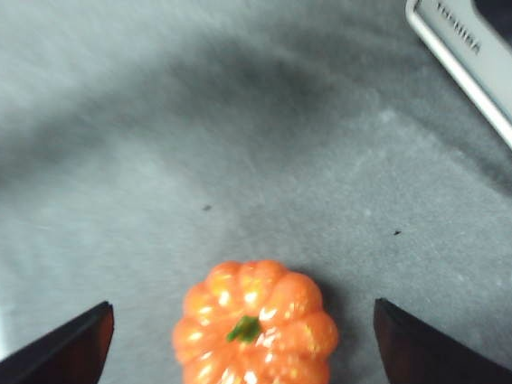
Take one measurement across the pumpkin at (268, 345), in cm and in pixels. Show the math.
Physical size ≈ 7.9 cm
Edge pixels: (176, 325), (328, 358)
Size in pixels = √((328 - 176)² + (358 - 325)²) = 156 px
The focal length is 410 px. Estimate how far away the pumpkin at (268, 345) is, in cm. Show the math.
Depth = focal length × physical size / size in pixels = 410 × 7.9 / 156 = 20.8 cm
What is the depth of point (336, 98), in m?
0.285
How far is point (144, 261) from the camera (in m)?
0.268
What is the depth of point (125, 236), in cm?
27.6
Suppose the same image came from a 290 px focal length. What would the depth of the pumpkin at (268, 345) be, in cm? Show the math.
Depth = focal length × physical size / size in pixels = 290 × 7.9 / 156 = 14.7 cm
